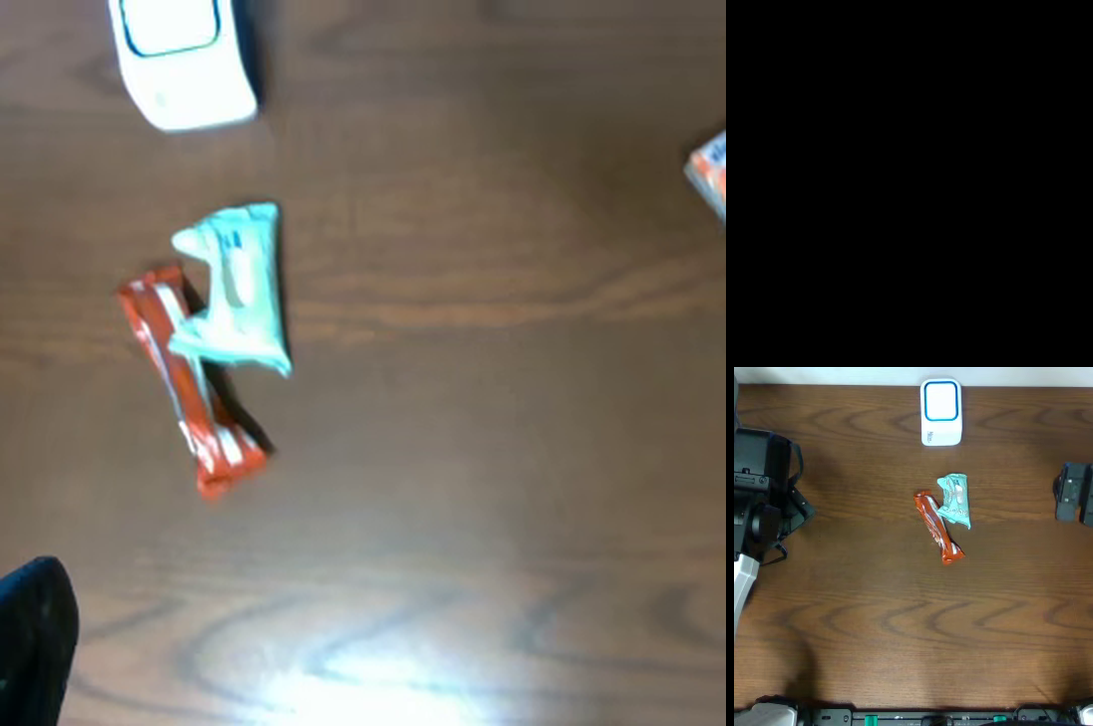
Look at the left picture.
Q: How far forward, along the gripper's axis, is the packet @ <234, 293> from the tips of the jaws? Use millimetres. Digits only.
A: 363
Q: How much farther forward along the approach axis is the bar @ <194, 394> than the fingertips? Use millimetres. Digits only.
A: 329
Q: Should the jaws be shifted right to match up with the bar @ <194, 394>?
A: No
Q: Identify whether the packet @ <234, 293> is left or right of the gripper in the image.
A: left
